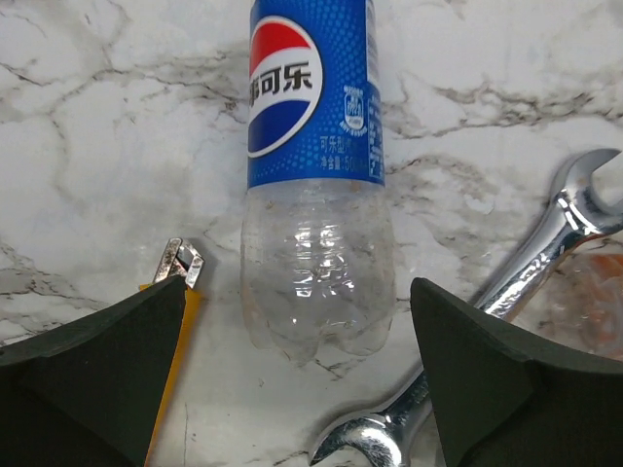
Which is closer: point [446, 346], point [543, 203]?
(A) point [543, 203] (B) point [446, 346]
(B)
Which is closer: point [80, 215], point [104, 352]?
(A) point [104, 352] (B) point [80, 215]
(A)
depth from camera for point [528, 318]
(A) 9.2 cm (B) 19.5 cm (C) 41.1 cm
(B)
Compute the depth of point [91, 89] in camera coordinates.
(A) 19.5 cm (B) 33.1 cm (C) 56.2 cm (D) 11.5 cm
(A)
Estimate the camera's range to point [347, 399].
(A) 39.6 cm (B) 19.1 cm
(B)
